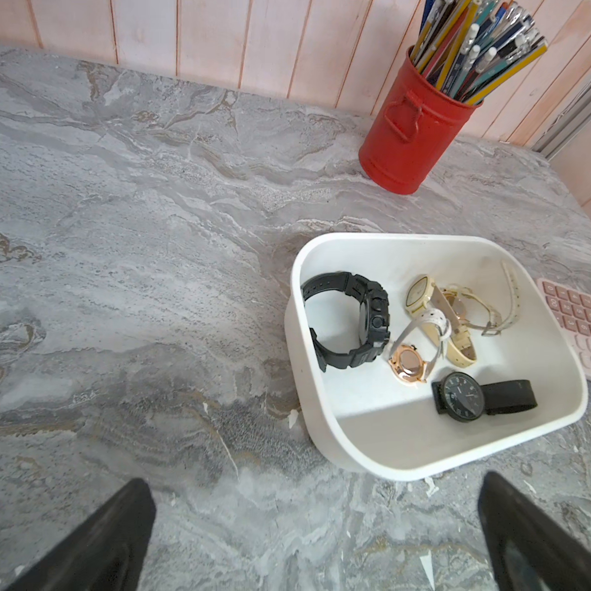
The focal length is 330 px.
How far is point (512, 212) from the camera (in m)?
0.491
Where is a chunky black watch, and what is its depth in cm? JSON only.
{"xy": [344, 281], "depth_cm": 28.2}
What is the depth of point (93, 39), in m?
0.356
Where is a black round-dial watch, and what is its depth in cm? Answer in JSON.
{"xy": [466, 399], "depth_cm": 28.3}
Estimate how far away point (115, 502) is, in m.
0.081
